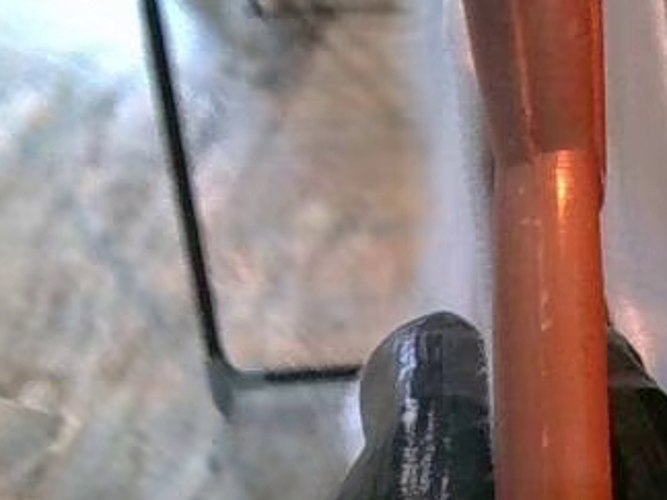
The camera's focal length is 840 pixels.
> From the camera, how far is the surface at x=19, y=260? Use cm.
It's about 101.1cm away.
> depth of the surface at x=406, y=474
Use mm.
That's 62mm.
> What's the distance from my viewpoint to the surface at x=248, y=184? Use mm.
About 1069mm.
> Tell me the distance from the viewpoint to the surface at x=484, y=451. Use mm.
Depth: 63mm.
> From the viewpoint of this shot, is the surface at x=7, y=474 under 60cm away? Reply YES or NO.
NO
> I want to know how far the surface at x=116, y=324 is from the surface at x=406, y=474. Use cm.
My estimate is 91.2cm.
